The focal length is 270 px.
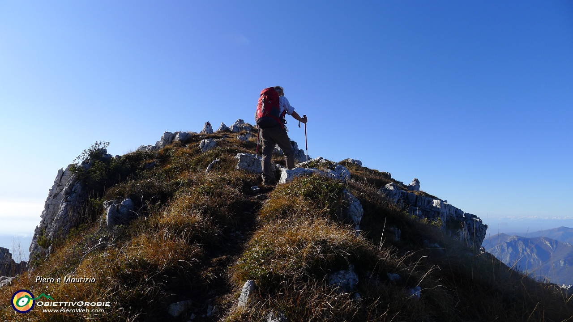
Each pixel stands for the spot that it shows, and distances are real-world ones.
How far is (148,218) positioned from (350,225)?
5.45 metres

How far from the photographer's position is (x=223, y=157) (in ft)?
44.4

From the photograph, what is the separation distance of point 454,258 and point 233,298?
591 centimetres

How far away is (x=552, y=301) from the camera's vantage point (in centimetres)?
581

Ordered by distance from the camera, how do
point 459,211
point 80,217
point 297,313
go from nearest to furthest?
point 297,313 → point 80,217 → point 459,211

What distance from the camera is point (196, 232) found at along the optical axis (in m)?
6.42

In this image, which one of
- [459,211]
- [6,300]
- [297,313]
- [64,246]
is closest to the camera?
[297,313]

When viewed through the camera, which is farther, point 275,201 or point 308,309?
point 275,201

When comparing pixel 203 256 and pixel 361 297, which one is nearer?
pixel 361 297

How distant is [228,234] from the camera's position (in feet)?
23.7

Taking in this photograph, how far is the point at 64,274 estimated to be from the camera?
5.20 meters

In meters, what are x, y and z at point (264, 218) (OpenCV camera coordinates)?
(-0.63, 1.67, 7.68)

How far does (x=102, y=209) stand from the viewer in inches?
384

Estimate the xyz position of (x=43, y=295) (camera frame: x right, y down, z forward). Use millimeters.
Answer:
(-3995, 2220, 4359)

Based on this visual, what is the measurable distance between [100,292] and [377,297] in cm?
446

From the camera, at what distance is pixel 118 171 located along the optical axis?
43.0 feet

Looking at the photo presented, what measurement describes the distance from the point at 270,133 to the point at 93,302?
741 cm

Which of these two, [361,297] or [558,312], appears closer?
[361,297]

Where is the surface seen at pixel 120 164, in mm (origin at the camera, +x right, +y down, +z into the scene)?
(-8408, 192, 13398)

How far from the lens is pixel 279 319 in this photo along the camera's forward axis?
383 cm

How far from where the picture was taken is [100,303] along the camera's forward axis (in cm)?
403

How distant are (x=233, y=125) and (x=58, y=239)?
20.0 m

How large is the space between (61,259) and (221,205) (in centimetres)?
389
